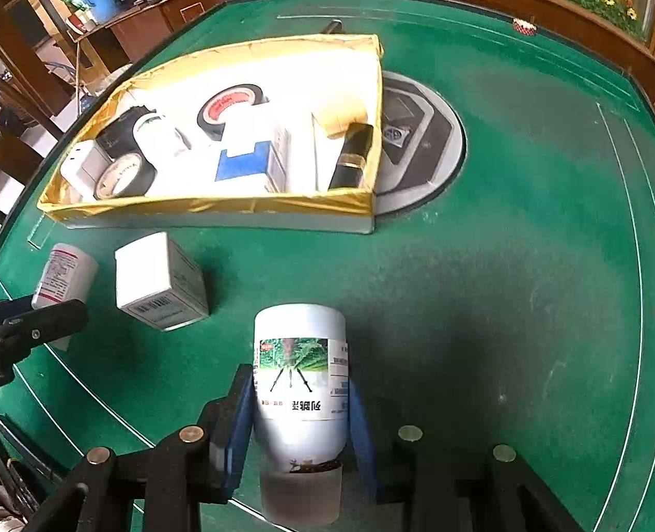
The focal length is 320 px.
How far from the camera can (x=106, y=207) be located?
174mm

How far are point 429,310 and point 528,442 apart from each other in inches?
3.72

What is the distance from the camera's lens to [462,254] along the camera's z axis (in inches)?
6.91

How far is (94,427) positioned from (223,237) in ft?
0.530

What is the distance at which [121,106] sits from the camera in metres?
0.281

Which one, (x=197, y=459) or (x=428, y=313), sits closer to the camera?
(x=197, y=459)

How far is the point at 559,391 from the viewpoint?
133mm

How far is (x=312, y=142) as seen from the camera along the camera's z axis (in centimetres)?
21.4

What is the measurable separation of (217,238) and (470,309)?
0.162m

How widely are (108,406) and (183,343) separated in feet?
0.242

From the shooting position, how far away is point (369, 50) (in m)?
0.231

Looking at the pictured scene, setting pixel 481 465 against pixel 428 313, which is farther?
pixel 428 313

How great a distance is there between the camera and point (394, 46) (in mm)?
296

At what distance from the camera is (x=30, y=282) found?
0.215 metres

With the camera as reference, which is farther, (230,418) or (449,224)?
(449,224)

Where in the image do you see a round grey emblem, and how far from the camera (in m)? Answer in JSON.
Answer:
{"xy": [426, 134], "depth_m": 0.220}

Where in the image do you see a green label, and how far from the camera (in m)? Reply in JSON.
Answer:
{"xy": [300, 381], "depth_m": 0.096}

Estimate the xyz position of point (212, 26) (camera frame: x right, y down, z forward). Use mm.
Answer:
(-190, -434, 420)

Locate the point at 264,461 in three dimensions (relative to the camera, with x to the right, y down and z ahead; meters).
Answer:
(-0.020, 0.066, 0.091)
